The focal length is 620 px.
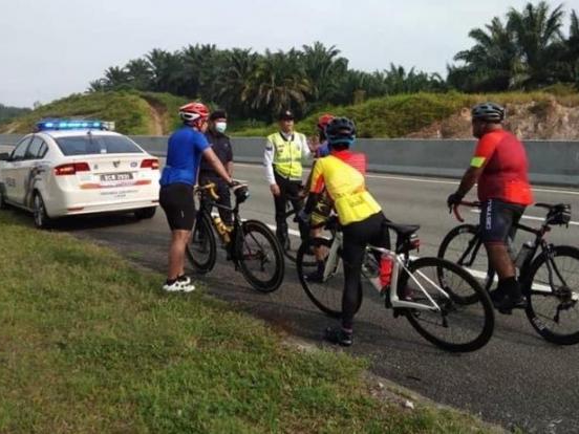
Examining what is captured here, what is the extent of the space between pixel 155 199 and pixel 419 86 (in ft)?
151

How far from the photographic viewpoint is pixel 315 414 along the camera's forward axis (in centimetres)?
342

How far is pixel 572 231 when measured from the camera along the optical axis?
28.8 feet

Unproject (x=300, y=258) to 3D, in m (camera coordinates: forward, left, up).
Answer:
(5.62, -0.10, -0.37)

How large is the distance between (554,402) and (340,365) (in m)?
1.29

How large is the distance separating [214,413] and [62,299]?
2561 mm

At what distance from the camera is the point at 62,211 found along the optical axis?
358 inches

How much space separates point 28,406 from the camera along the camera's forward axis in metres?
3.44

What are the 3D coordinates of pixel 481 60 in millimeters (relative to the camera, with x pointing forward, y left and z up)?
(48566, -14884, 12132)

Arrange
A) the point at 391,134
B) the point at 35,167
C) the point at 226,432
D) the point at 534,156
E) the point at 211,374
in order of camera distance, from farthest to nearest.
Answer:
the point at 391,134 > the point at 534,156 > the point at 35,167 > the point at 211,374 > the point at 226,432

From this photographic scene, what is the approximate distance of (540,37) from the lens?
4799cm

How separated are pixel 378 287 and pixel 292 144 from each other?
284cm

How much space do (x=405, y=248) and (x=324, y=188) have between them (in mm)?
750

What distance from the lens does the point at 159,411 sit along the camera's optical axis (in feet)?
11.1

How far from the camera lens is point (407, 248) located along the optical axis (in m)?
4.61

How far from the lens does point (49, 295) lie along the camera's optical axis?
552 centimetres

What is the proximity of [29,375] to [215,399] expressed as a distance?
1.24 m

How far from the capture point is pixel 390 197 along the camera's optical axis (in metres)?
12.6

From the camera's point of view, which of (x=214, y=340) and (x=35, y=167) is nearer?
(x=214, y=340)

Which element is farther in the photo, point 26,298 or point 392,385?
point 26,298

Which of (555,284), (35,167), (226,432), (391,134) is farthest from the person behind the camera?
(391,134)

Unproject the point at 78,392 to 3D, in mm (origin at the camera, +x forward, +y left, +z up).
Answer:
(3607, 1229, -1022)

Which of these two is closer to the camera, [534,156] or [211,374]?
[211,374]
